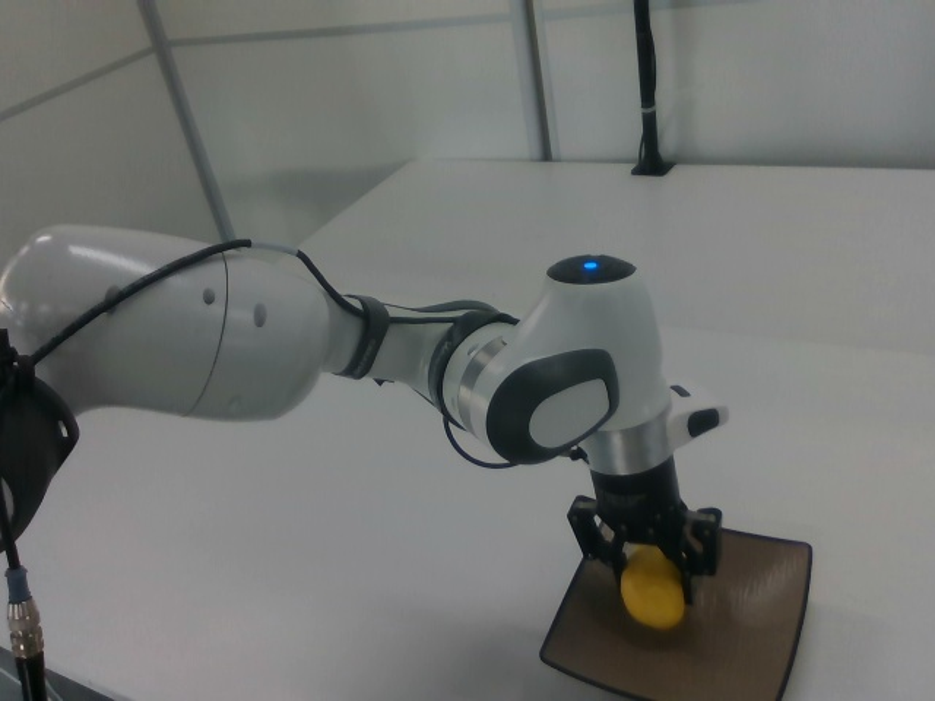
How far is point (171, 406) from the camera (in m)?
0.533
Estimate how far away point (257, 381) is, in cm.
53.2
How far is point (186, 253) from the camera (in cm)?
52.3
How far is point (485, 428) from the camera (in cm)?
66.0
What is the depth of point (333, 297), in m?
0.659
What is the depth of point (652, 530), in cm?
79.2
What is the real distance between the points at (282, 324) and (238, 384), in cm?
4.4
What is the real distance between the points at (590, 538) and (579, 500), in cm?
3.7
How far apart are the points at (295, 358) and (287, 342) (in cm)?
1.2
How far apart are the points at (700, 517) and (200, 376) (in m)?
0.468
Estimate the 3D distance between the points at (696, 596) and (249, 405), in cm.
49.4
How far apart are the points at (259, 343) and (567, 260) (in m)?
0.279
